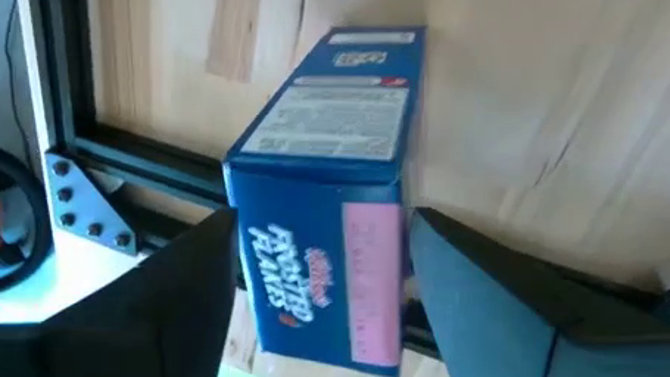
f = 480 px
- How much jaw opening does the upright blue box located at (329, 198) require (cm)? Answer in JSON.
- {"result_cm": 4.4}
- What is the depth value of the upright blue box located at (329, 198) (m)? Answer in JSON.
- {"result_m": 0.111}
